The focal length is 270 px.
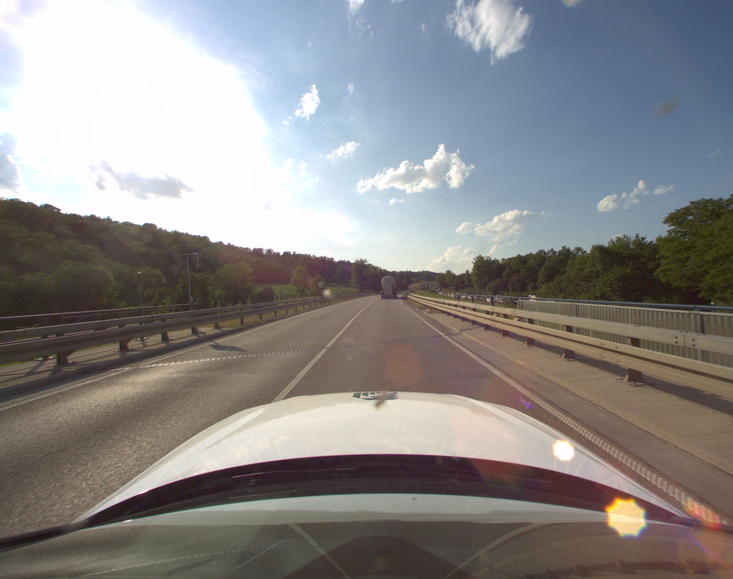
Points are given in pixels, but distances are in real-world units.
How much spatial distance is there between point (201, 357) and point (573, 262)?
3737 inches

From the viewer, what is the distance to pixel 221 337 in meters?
9.57

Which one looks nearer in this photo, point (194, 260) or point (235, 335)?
point (235, 335)

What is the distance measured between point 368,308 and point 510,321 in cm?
1736

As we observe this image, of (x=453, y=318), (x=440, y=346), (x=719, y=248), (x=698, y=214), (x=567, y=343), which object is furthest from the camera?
(x=698, y=214)

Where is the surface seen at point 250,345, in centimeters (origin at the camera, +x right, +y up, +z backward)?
(-349, -165, -793)

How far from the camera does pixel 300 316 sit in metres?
16.6

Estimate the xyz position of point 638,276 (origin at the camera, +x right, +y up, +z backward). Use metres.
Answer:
(50.41, 2.04, -51.78)

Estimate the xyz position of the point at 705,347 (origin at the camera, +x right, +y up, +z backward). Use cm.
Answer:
(367, -65, -302)

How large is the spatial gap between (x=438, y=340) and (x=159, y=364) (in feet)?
23.4

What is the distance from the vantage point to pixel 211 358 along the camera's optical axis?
20.8 feet

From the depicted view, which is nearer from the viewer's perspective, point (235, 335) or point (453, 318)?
point (235, 335)

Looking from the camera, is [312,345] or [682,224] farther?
[682,224]

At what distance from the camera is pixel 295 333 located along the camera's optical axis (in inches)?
404

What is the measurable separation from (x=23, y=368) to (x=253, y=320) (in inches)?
392

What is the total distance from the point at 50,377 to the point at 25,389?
1.89 feet

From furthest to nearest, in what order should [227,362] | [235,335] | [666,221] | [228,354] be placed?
[666,221] → [235,335] → [228,354] → [227,362]

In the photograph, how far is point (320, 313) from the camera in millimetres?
18689

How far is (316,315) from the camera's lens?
16.9 m

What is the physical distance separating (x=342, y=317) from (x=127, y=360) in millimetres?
10131

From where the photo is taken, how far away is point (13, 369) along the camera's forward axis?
546cm

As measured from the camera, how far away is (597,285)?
196 ft

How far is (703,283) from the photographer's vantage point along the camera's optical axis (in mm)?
31998
